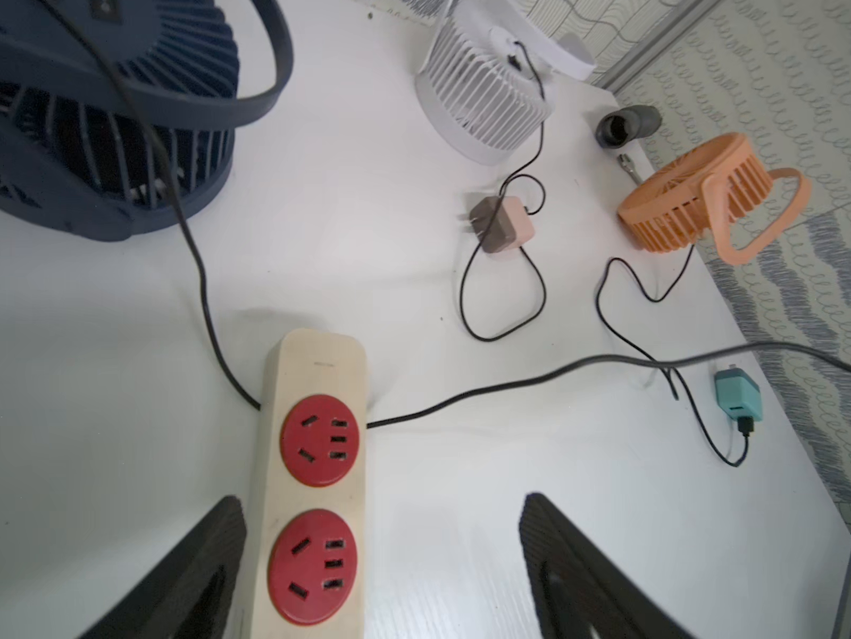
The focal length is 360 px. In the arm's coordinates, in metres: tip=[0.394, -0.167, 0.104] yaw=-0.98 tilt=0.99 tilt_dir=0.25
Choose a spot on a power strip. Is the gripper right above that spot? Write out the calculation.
Power strip: at (299, 597)
Spot straight below the gripper: (315, 506)
Error right in the picture ≈ -0.004 m
Error up in the picture ≈ -0.027 m
Picture right, in the arm's axes = (cos(yaw), sin(yaw)) = (cos(-0.98), sin(-0.98)) = (0.557, -0.830)
Picture up, in the arm's axes = (-sin(yaw), cos(yaw)) = (0.830, 0.557)
Move = error right × picture right + error up × picture up = -0.004 × (0.557, -0.830) + (-0.027) × (0.830, 0.557) = (-0.025, -0.012) m
Goal = tip + move = (0.394, -0.167) + (-0.025, -0.012) = (0.369, -0.179) m
Length of the move = √((-0.025)² + (-0.012)²) = 0.028 m
Lined up (within 0.02 m)? 0.028 ≥ 0.02, so no
